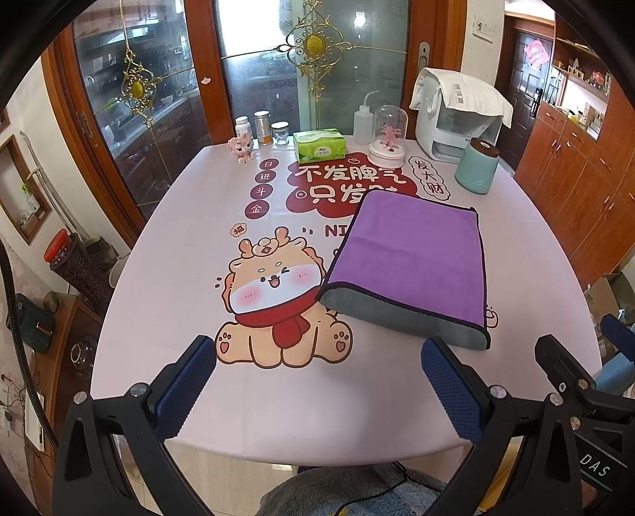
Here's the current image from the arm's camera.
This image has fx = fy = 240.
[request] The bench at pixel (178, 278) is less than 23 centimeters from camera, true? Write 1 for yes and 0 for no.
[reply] 0
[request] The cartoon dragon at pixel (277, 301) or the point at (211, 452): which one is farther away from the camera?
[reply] cartoon dragon at pixel (277, 301)
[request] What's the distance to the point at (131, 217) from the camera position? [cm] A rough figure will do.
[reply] 106
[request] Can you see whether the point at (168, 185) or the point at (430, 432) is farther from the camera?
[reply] point at (168, 185)
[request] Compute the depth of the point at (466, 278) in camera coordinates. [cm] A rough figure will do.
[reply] 39
